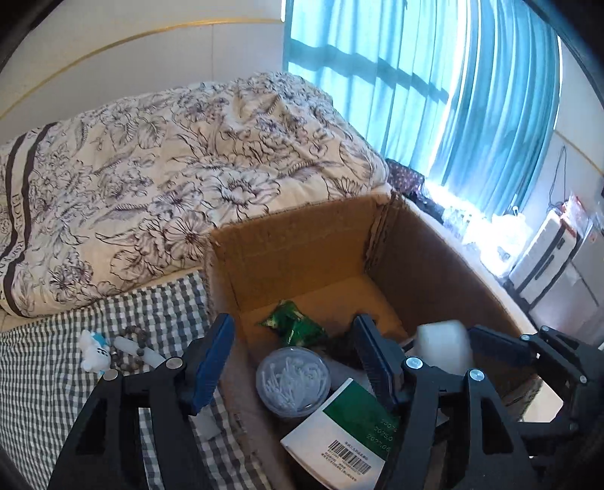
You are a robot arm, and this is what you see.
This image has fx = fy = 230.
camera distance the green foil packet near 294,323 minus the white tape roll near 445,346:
140 mm
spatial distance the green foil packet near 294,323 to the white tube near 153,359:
202 mm
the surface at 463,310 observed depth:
192 mm
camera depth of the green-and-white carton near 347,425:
134 mm
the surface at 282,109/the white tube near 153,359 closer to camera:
the white tube near 153,359
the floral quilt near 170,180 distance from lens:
391 mm
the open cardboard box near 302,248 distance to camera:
262 mm
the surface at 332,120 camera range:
540 mm
